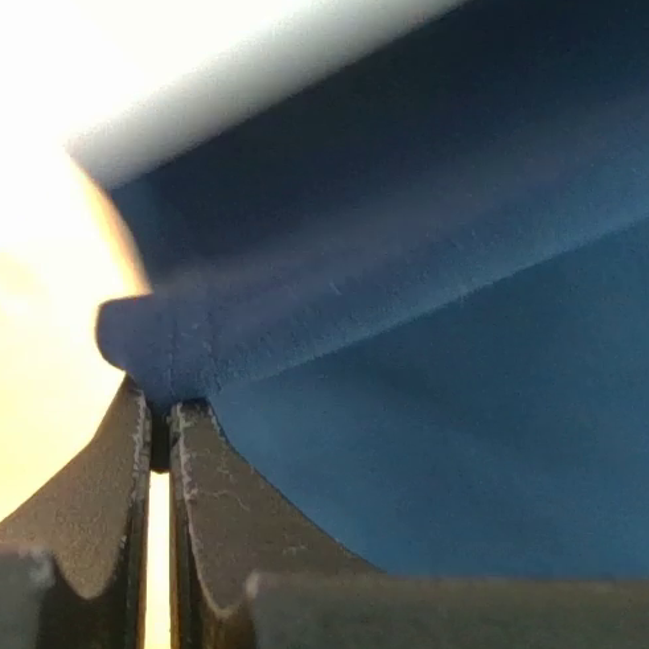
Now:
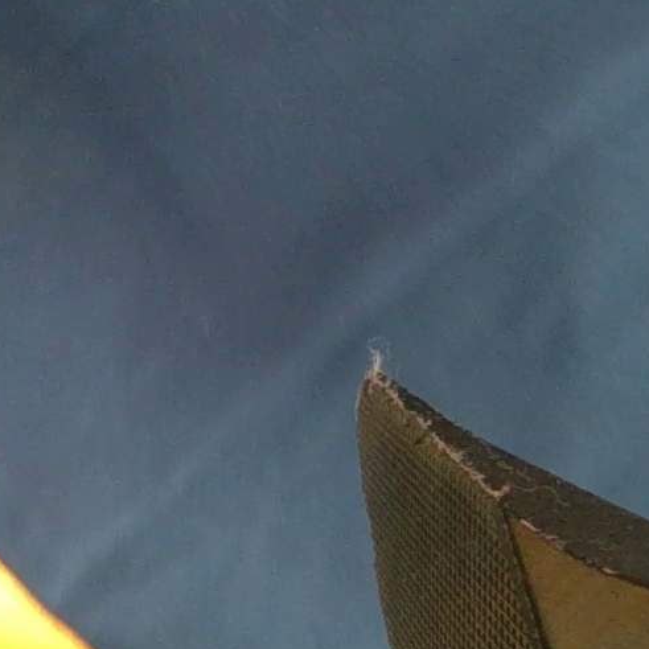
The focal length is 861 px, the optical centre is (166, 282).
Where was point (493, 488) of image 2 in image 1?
on the gripper
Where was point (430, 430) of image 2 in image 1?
on the gripper
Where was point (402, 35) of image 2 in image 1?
out of view
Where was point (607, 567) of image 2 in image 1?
on the gripper
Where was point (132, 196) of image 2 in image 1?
[459, 417]
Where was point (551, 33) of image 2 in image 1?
out of view
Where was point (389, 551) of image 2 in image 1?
on the gripper
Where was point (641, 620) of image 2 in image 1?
on the gripper
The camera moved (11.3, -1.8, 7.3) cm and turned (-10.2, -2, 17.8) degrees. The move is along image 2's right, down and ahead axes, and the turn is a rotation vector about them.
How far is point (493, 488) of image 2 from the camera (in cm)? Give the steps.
Same point in image 1: it moves with the camera, so can't triangulate
Depth ≈ 9.3 cm
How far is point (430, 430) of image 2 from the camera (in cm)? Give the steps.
Same point in image 1: it moves with the camera, so can't triangulate
Depth ≈ 11.3 cm
